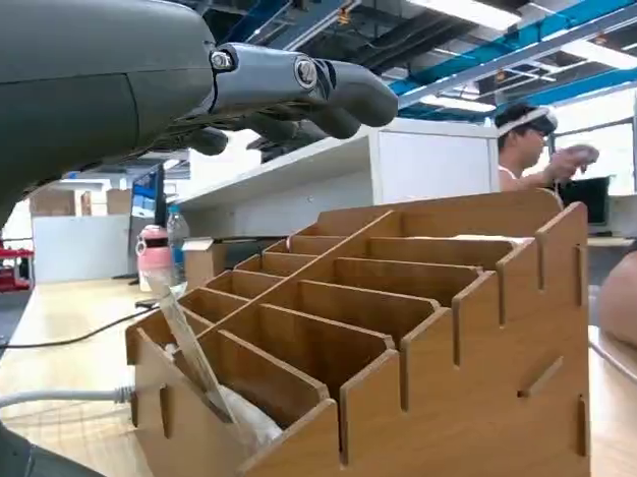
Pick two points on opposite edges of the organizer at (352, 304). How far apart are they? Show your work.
Actual span: about 23.1 cm
Edges: (126, 343), (586, 338)
Span in pixels = sqrt((586 - 126)^2 + (343 - 338)^2) = 460 px
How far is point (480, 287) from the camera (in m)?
0.135
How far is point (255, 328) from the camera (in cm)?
19.5
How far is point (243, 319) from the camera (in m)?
0.193
